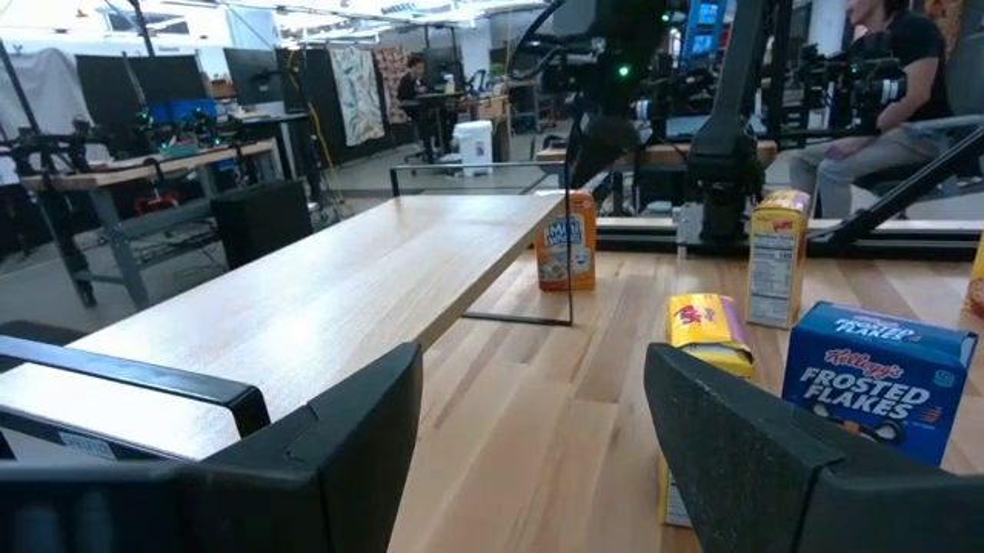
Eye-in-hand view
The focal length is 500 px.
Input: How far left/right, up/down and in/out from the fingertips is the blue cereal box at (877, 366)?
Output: 0.18 metres right, 0.07 metres down, 0.12 metres forward
